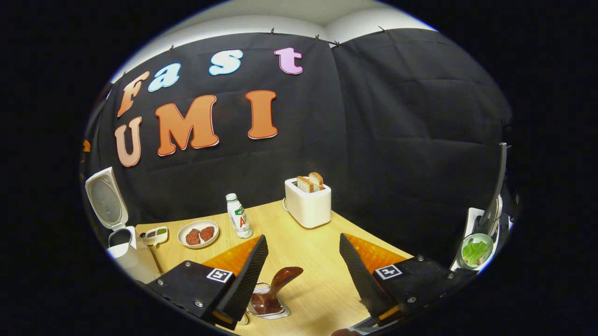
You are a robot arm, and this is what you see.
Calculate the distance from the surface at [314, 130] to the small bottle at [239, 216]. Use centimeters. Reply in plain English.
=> As the crow flies, the surface at [314, 130] to the small bottle at [239, 216] is 69.4cm.
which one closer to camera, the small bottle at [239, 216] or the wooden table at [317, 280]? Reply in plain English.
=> Between the small bottle at [239, 216] and the wooden table at [317, 280], the one closer to the camera is the wooden table.
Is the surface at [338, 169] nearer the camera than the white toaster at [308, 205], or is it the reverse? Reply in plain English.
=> Of the surface at [338, 169] and the white toaster at [308, 205], the one in front from the camera's view is the white toaster at [308, 205].
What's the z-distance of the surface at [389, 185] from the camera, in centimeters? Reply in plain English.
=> The surface at [389, 185] appears at a camera distance of 75.4cm.
